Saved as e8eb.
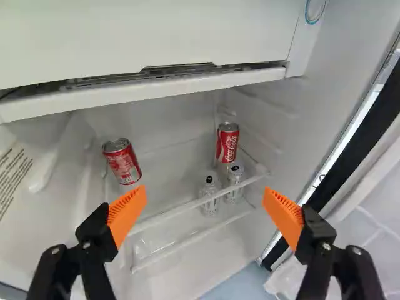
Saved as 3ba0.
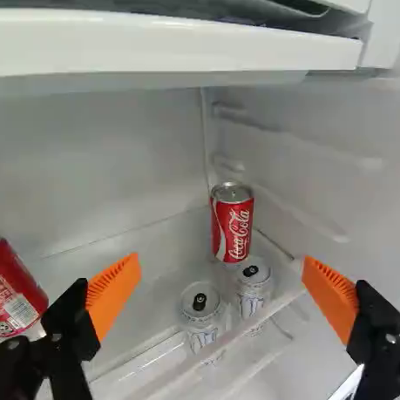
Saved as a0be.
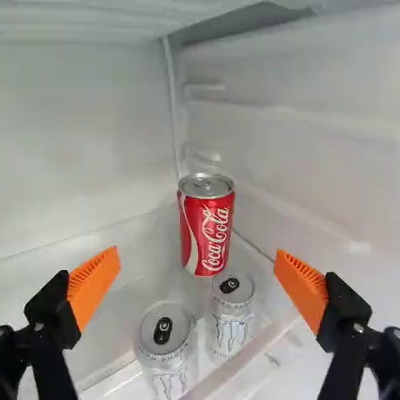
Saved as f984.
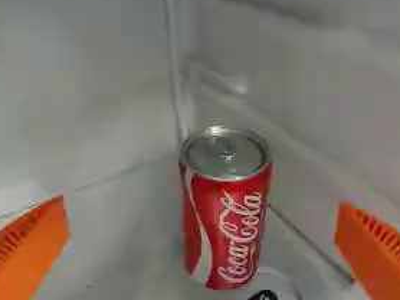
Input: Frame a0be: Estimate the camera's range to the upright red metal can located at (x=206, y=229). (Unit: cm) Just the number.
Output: 18.8
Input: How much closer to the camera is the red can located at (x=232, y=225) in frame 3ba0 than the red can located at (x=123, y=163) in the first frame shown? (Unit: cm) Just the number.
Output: 6.1
